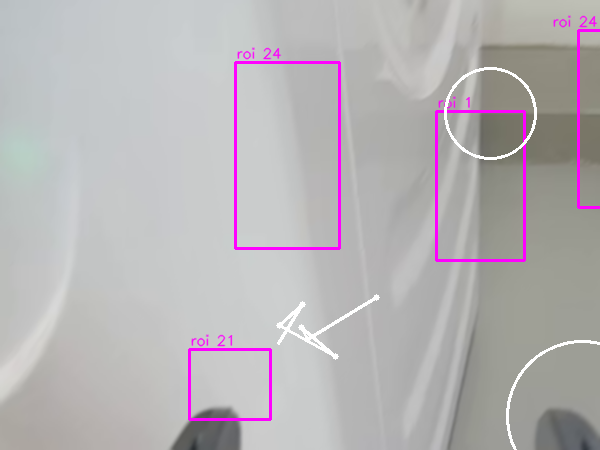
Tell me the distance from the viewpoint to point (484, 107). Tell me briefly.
That's 90.3 centimeters.
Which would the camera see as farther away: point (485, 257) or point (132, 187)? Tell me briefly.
Probably point (485, 257).
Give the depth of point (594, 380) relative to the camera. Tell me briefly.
About 59.8 centimeters from the camera.
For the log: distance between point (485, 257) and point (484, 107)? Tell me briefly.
Estimated: 22.3 centimeters.
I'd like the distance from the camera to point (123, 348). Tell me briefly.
Estimated at 27.4 centimeters.
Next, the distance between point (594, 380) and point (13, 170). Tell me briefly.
About 49.7 centimeters, straight-line.
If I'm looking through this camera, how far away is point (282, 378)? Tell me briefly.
Looks like 25.7 centimeters.
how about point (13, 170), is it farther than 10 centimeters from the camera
Yep
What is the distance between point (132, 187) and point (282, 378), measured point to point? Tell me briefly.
About 8.1 centimeters, straight-line.
